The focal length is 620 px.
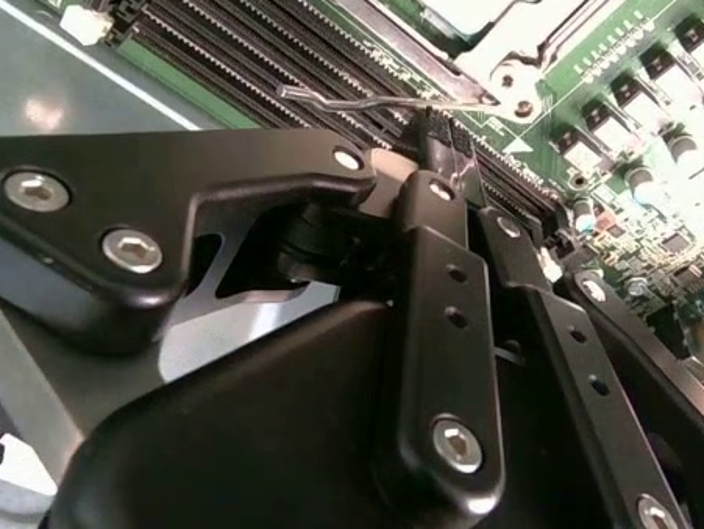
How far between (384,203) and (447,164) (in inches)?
1.13

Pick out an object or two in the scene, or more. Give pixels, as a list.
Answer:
- thin wire socket lever (353, 103)

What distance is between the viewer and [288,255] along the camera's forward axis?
117 mm

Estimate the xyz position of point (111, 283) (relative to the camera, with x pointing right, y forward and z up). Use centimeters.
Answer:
(-2.7, 7.1, -0.2)

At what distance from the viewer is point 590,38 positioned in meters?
0.162

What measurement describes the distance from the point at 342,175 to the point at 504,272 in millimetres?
35

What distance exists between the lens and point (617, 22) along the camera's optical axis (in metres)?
0.158

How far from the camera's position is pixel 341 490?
0.066 meters

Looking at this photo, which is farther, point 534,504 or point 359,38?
point 359,38

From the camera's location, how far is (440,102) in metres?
0.179

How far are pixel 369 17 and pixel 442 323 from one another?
0.106 metres

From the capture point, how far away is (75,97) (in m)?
0.168

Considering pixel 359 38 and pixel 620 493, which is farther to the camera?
pixel 359 38

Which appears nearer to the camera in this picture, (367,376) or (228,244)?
(367,376)

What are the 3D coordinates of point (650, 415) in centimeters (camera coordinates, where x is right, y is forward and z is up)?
(5.3, 10.7, -2.7)

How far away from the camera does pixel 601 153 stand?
0.601ft

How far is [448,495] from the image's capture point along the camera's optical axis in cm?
6.4
